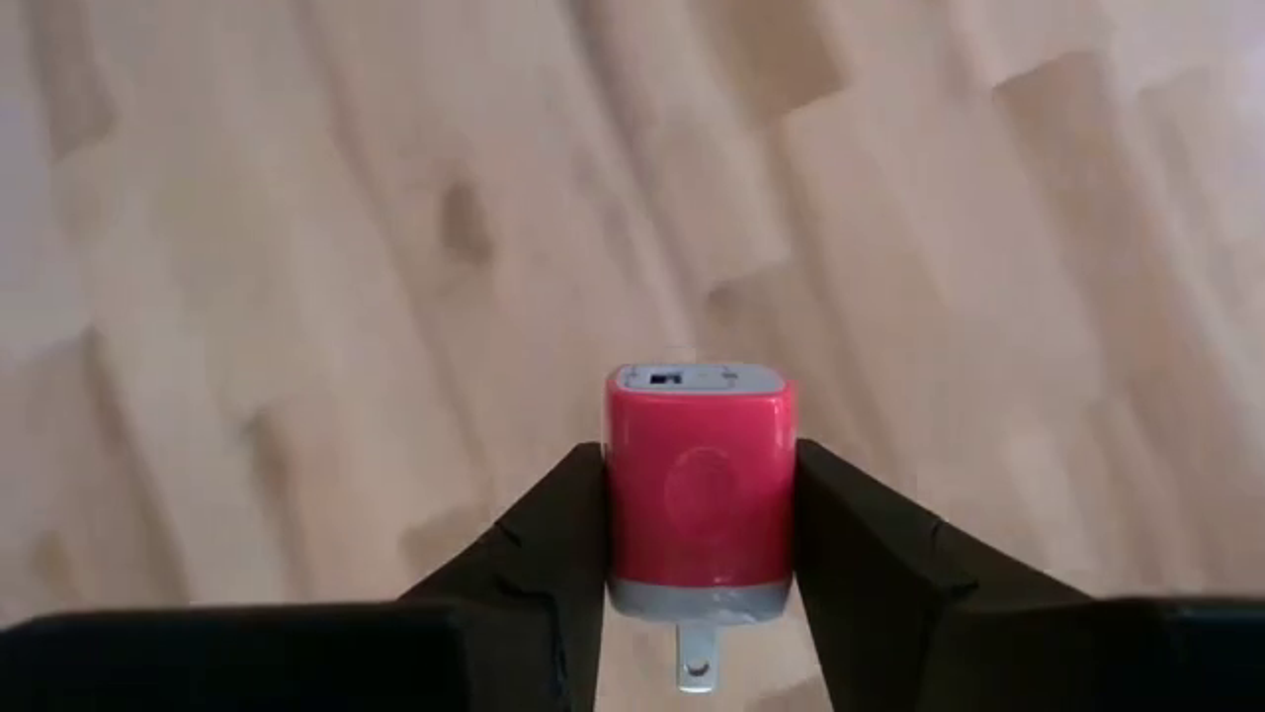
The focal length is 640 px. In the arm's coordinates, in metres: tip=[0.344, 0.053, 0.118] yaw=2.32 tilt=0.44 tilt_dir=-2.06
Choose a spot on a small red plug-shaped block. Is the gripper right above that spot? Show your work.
Small red plug-shaped block: at (702, 481)
Spot straight below the gripper: (711, 467)
Gap right in the image ≈ -0.001 m
Gap up in the image ≈ 0.001 m
Image right, in the arm's axes = (cos(yaw), sin(yaw)) = (cos(2.32), sin(2.32)) = (-0.681, 0.732)
Image up, in the arm's axes = (-sin(yaw), cos(yaw)) = (-0.732, -0.681)
Move = gap right * image right + gap up * image up = -0.001 * (-0.681, 0.732) + 0.001 * (-0.732, -0.681) = (0.000, -0.001) m
Target = tip + move = (0.344, 0.053) + (0.000, -0.001) = (0.344, 0.052) m
Distance to move = sqrt(0.000^2 + (-0.001)^2) = 0.001 m
Lined up (within 0.02 m)? 0.001 < 0.02, so yes
